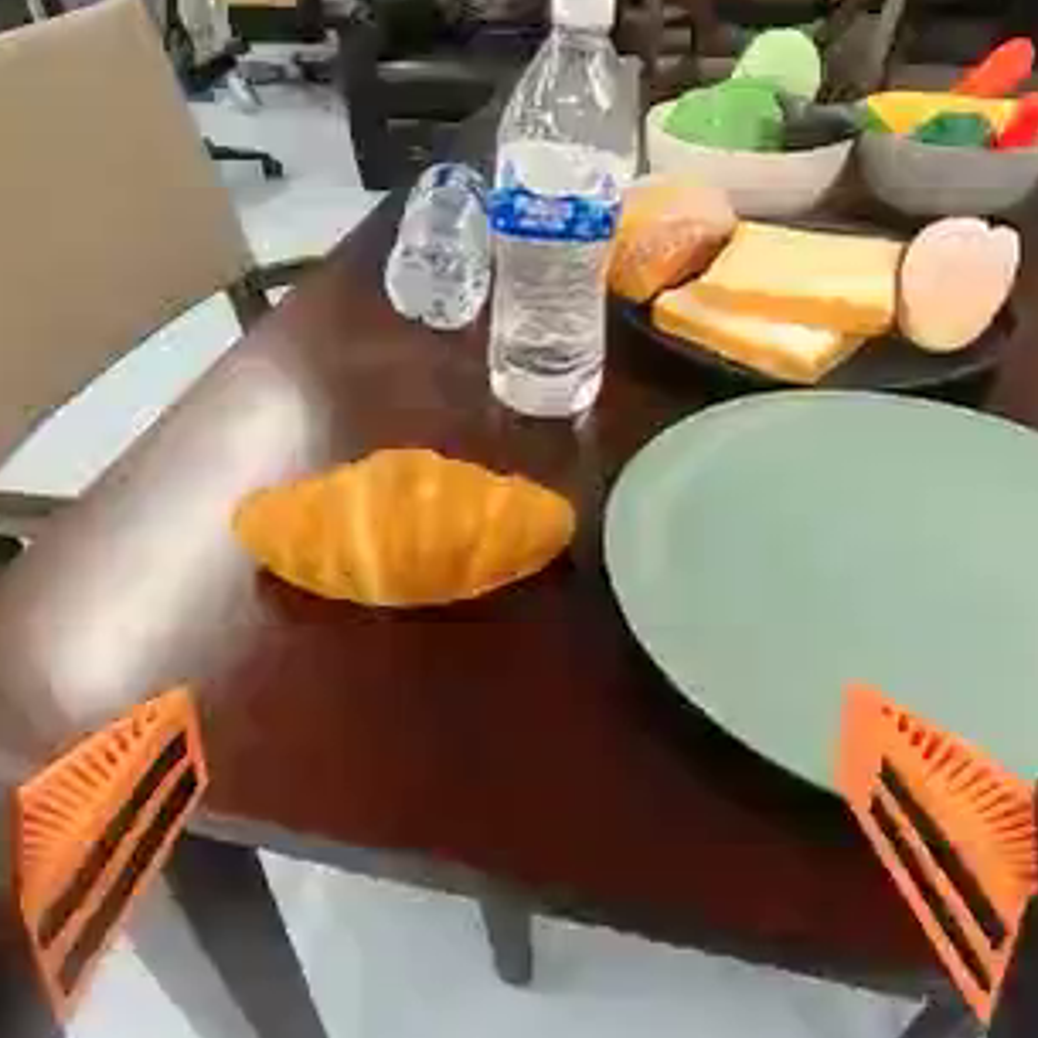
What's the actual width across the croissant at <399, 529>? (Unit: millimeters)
63 mm
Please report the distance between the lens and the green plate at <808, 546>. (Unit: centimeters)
35.2 cm
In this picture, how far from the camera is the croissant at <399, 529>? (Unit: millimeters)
316 mm
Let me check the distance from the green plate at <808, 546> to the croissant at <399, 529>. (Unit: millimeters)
176 mm
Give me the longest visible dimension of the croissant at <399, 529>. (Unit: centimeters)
14.1 cm
